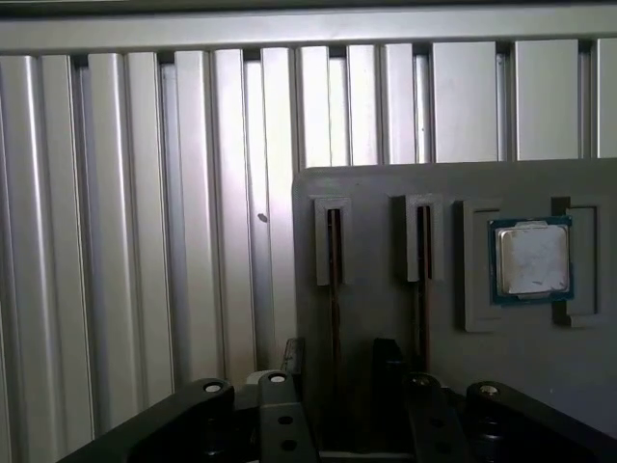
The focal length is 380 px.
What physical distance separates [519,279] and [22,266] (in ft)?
0.74

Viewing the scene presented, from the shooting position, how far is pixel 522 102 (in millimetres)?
178

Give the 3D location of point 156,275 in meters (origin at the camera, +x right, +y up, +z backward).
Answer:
(-0.072, -0.019, -0.179)

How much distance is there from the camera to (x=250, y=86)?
0.584ft

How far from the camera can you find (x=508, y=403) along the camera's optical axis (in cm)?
10.2

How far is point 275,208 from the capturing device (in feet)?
0.58

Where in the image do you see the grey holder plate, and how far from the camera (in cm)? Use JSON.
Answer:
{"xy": [385, 182], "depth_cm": 17.1}

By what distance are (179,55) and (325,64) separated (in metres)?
0.07

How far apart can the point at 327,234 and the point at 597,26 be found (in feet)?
0.53

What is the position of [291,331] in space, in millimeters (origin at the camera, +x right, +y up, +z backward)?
(-8, -45, -179)

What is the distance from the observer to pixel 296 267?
17.6cm

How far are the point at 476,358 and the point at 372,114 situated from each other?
0.12 meters

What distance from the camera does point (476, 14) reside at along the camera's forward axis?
17.7cm

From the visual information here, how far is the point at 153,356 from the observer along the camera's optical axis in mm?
180

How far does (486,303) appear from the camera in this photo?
0.17m

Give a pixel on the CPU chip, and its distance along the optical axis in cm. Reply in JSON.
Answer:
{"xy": [530, 258], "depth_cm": 16.3}

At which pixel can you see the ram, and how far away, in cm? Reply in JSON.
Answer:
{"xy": [335, 251], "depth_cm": 16.1}

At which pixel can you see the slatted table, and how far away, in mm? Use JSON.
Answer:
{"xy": [145, 241], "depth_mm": 178}
